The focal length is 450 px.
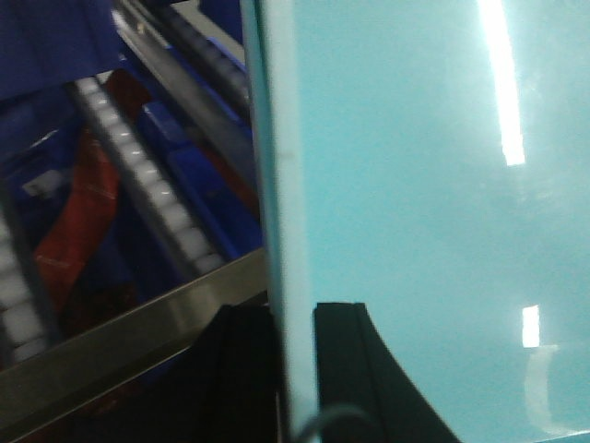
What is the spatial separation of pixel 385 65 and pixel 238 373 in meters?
0.127

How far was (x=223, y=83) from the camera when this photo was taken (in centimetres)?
67.0

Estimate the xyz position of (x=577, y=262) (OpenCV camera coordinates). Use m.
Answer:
(0.120, 0.025, 0.187)

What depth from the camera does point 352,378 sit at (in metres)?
0.080

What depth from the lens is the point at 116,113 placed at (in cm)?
61.0

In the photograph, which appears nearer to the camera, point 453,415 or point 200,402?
point 200,402

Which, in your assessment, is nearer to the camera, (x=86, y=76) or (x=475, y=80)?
(x=475, y=80)

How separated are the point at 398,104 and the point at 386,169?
0.025 metres

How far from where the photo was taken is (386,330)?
175 millimetres

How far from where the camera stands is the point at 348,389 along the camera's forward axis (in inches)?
3.06

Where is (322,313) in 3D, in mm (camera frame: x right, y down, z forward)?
(8, 24, 99)

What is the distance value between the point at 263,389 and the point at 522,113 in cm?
15.5

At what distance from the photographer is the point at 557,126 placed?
0.599 feet

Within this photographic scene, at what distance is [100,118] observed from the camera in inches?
23.70

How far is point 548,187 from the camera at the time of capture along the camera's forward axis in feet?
0.603

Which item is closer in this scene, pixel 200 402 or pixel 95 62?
pixel 200 402

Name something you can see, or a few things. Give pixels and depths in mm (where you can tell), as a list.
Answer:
- red packet (78,222)
- steel shelf rail (121,342): 366 mm
- white roller track (158,194): 499 mm
- pale teal wall (415,185): 175 mm

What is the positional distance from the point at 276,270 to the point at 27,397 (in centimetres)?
32.7
